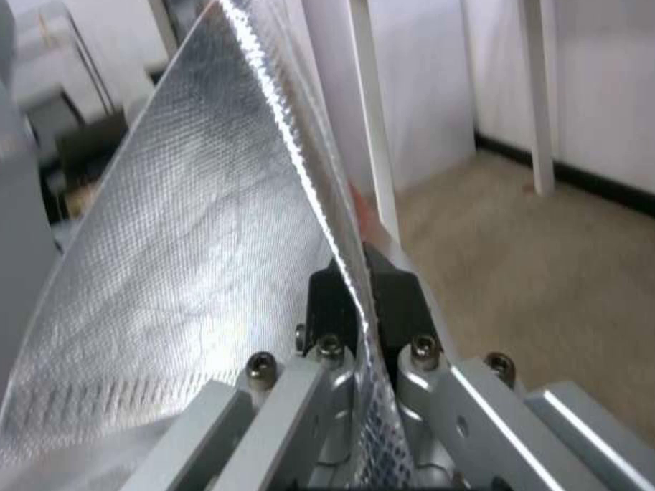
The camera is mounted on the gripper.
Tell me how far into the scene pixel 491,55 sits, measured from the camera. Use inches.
Estimated at 51.2 inches.
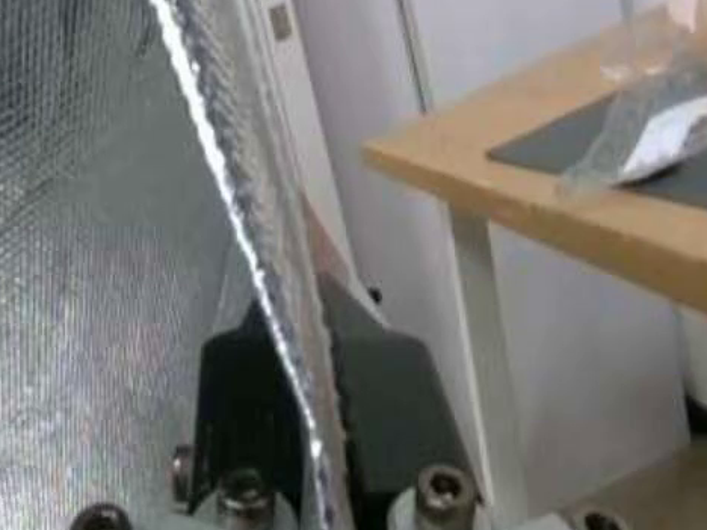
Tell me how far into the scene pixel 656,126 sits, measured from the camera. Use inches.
Estimated at 20.8 inches.
